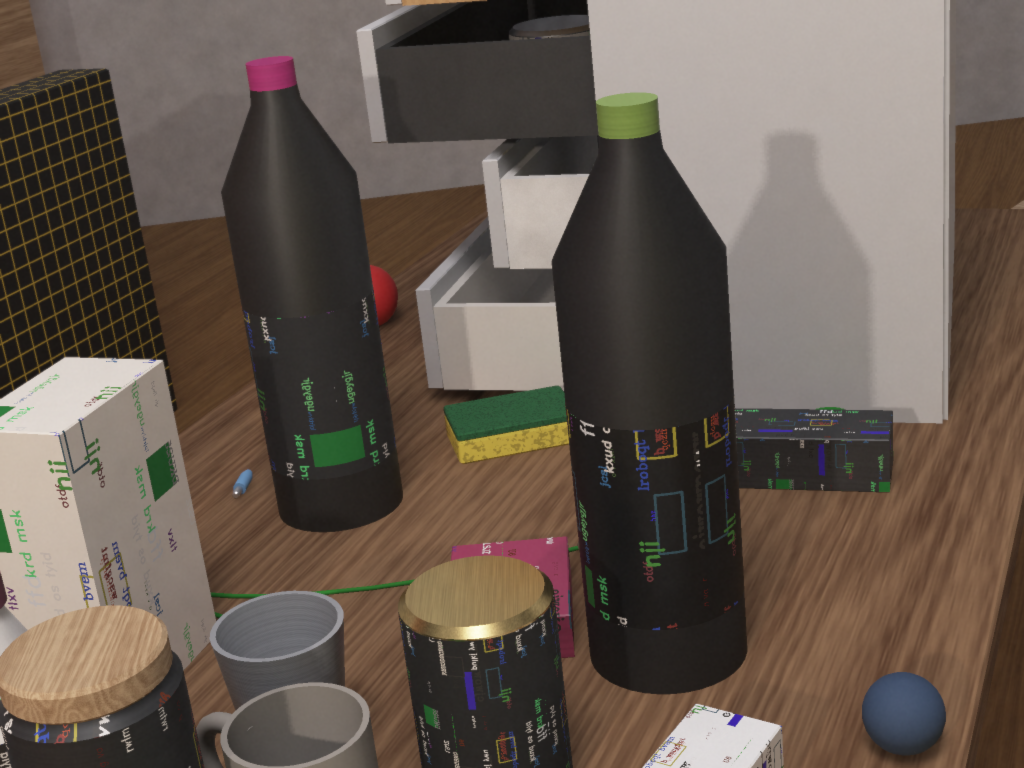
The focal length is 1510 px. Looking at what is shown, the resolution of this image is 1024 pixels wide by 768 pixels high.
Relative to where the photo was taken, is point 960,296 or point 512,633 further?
point 960,296

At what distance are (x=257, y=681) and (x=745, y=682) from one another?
0.26 metres

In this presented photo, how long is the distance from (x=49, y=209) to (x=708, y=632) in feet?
6.90

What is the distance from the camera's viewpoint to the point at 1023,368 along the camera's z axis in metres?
1.16

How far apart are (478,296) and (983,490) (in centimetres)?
46.1

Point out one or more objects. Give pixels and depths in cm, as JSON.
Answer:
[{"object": "ball", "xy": [903, 713], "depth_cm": 71.9}]

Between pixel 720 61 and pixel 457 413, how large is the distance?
1.048ft

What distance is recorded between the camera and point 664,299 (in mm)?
725

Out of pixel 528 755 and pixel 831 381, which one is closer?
pixel 528 755

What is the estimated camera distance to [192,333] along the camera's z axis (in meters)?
3.46

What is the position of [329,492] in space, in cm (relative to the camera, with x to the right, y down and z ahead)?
(-12.2, 7.3, 101.5)

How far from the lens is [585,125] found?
1.09 metres

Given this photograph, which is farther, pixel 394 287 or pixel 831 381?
pixel 394 287

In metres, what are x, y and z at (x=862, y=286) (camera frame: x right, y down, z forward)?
(0.246, -0.068, 1.062)

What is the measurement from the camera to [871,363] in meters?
1.08

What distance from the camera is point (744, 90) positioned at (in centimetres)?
103.1

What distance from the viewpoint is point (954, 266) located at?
139.5cm

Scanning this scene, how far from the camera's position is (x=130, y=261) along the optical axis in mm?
2858
